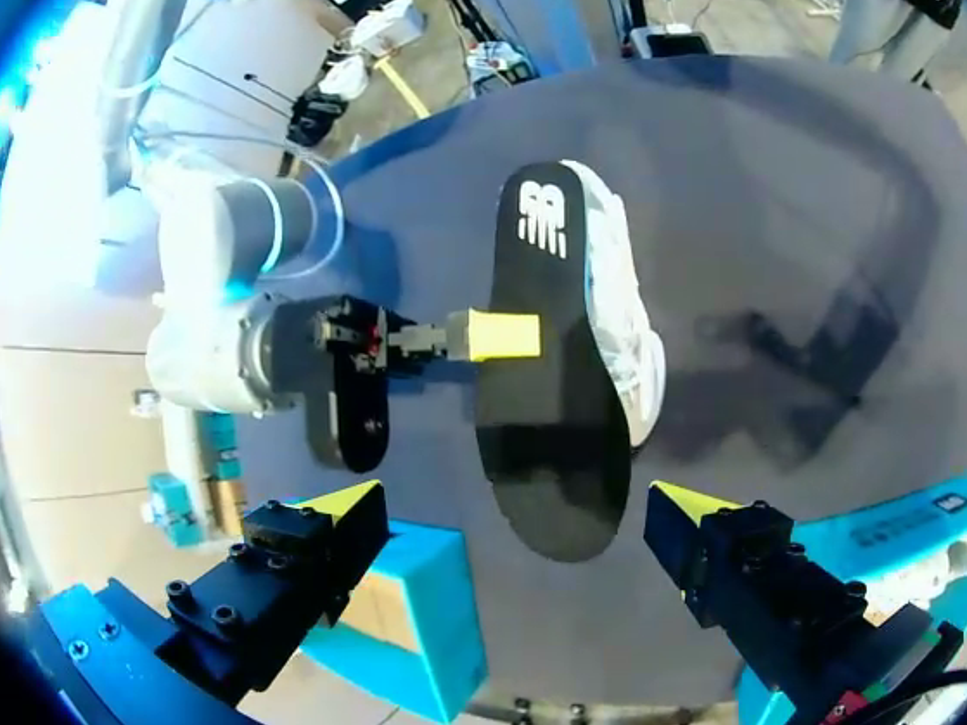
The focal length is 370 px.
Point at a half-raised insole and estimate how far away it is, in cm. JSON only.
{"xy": [549, 417], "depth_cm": 20.4}
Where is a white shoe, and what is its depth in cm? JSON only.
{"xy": [630, 348], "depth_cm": 29.8}
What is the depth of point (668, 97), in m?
0.374
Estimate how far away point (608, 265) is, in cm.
25.2
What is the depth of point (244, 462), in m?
0.684
